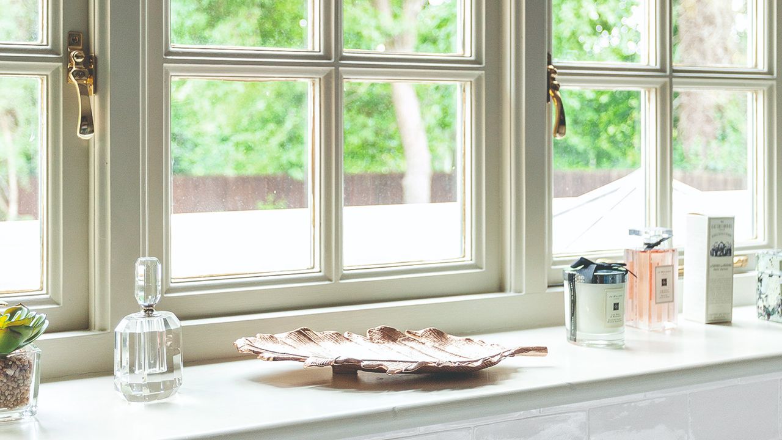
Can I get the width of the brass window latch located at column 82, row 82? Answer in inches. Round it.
1 inch
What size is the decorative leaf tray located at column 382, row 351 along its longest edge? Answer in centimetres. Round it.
33 centimetres
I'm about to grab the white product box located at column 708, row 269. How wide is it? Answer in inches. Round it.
2 inches
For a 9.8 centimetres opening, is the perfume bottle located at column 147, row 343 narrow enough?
yes
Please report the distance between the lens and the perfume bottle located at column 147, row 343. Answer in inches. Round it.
50 inches
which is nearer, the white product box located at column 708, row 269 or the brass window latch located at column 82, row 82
the brass window latch
